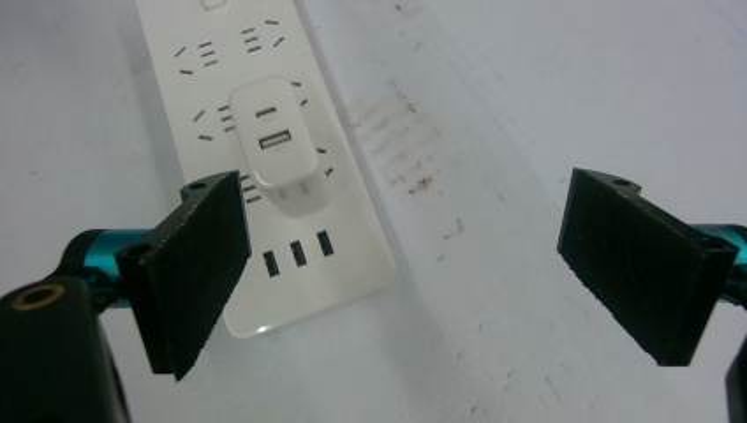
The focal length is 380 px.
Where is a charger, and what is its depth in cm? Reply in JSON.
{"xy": [277, 154], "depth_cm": 18.0}
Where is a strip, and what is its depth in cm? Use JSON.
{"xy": [221, 80], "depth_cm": 21.0}
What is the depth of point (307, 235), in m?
0.189
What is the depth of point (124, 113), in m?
0.238
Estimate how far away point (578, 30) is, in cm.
25.4
